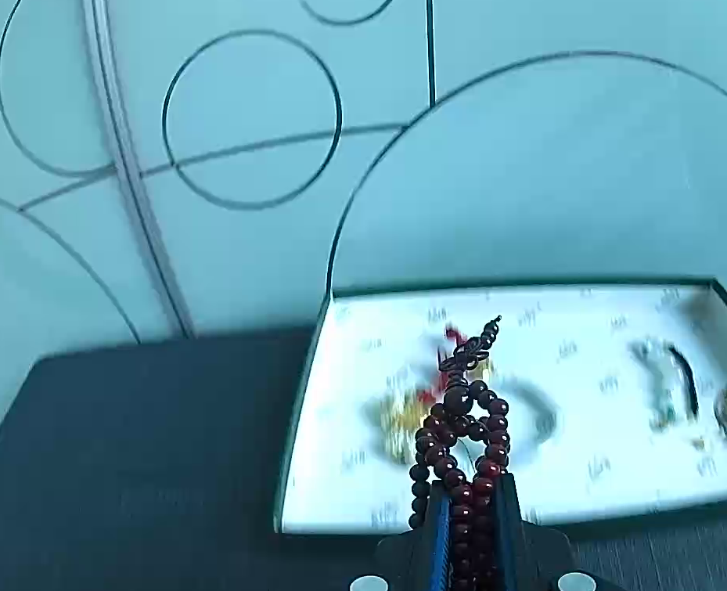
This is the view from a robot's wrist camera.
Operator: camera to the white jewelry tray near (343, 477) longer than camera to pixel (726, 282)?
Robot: No.
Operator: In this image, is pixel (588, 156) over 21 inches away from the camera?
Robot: No.
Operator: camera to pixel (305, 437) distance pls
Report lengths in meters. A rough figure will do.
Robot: 0.29 meters, roughly.
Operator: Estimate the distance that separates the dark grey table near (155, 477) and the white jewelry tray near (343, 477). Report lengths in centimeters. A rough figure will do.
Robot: 14 centimeters or so.
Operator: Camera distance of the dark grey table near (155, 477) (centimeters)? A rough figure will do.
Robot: Approximately 30 centimeters.
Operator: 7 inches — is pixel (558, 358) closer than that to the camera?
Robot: No.
